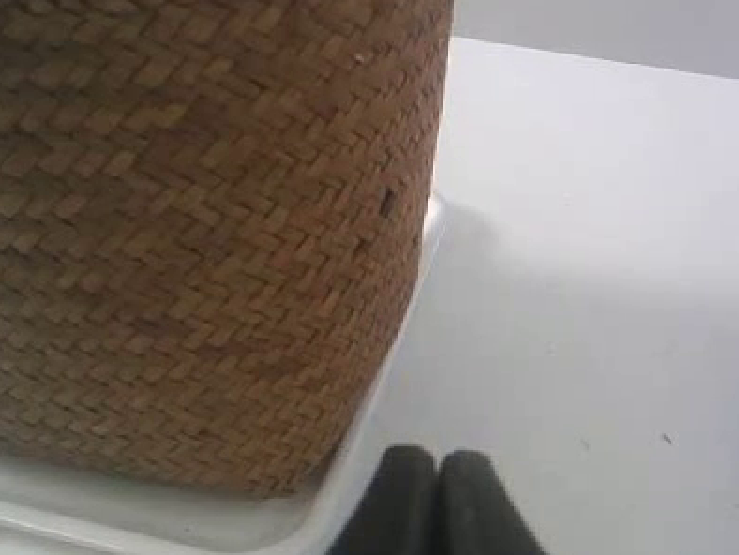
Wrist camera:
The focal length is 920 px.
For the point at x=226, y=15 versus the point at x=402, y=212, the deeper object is the point at x=402, y=212.
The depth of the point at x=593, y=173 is 56cm.
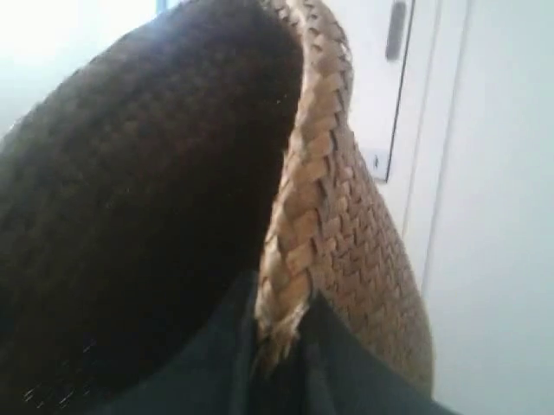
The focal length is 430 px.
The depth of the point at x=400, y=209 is 110cm.
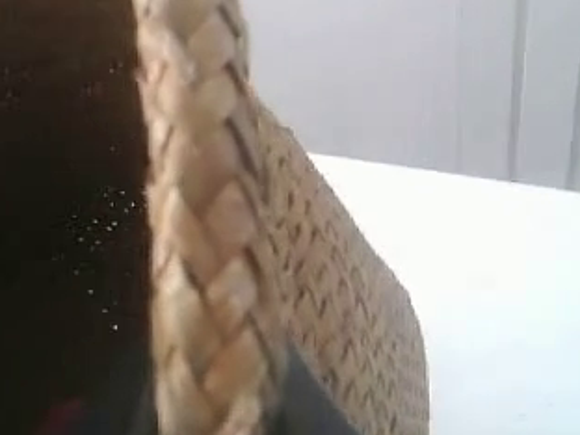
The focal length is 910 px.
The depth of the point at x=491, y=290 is 50cm.
